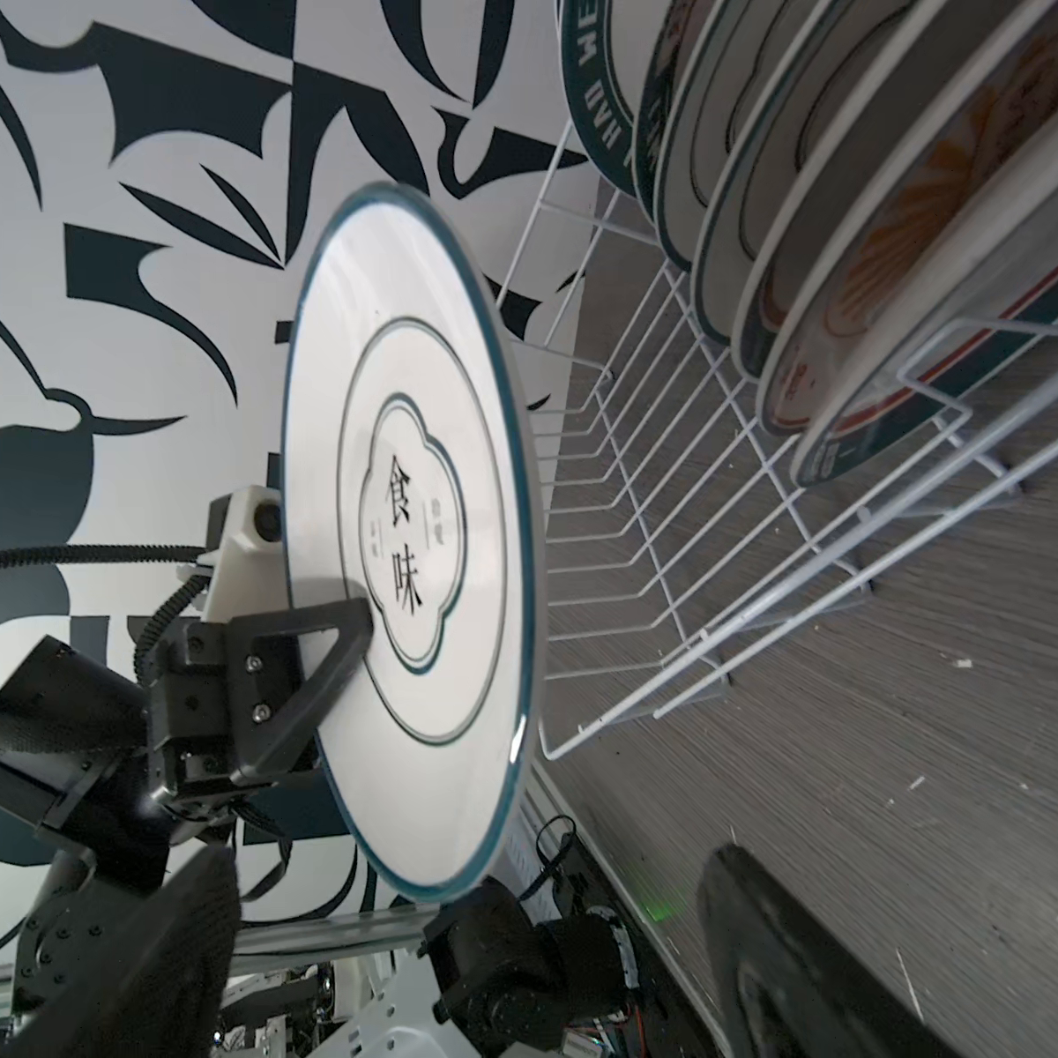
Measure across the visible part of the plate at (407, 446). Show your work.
Real span: about 19.4 cm
Edges: (396, 186), (432, 899)
Apparent span = sqrt((432 - 396)^2 + (899 - 186)^2) = 714 px
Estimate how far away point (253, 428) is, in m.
0.58
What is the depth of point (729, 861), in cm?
8.8
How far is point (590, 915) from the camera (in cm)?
46.6
